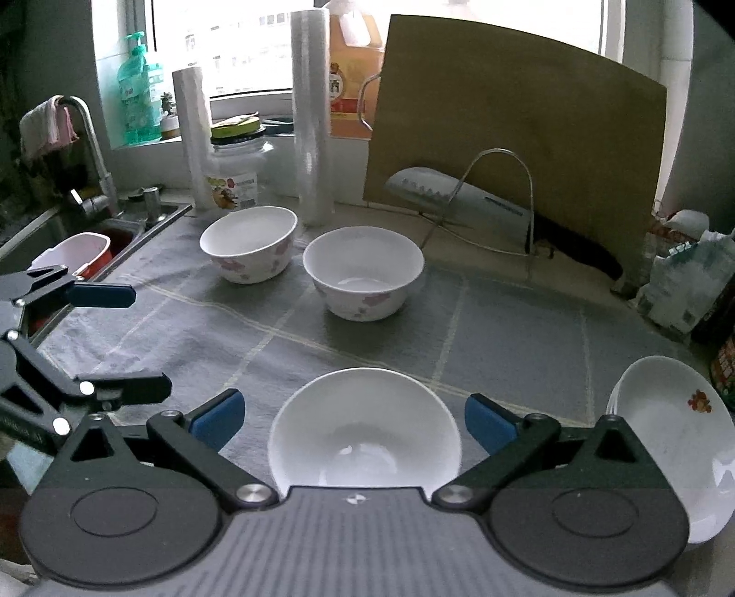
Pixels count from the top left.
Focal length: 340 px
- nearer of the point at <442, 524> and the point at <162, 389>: the point at <442, 524>
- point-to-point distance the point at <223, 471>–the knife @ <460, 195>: 14.2 in
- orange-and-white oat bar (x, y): not in the image
